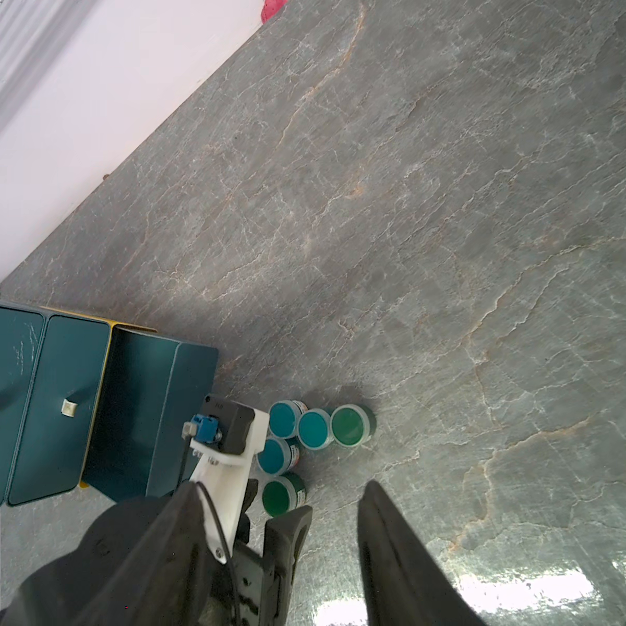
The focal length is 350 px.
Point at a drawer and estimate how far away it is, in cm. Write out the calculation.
Location: (73, 350)
Edges: (28, 407), (91, 421)
Size in the image = √((91 - 28)² + (421 - 407)²) = 65 px
Real size ≈ 6.9 cm
Depth = focal length · real size / size in the image = 350 · 6.9 / 65 = 37.2 cm
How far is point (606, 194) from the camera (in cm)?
27.5
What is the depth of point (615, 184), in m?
0.274
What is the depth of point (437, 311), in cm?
32.2
